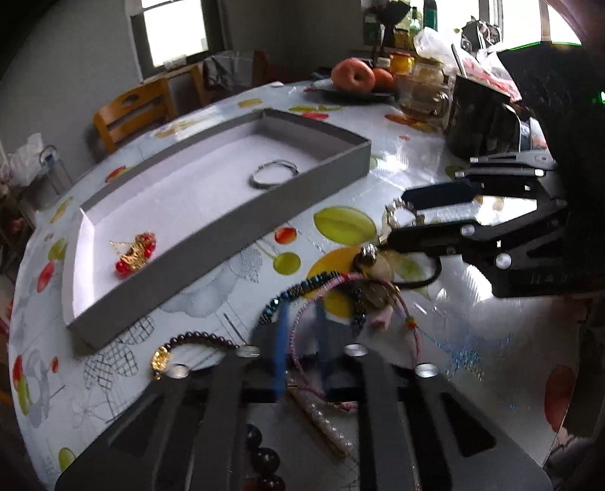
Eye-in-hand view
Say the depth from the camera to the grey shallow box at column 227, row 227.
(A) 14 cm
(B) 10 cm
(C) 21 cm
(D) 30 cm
(A) 14 cm
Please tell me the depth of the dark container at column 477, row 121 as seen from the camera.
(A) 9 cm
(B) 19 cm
(B) 19 cm
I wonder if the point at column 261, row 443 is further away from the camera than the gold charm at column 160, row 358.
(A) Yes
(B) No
(B) No
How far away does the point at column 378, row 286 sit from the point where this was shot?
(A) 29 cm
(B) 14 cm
(B) 14 cm
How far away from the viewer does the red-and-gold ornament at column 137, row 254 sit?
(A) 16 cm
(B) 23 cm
(A) 16 cm
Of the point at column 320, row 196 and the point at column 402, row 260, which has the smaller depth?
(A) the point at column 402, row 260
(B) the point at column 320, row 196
(A) the point at column 402, row 260
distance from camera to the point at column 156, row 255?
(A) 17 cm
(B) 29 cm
(A) 17 cm
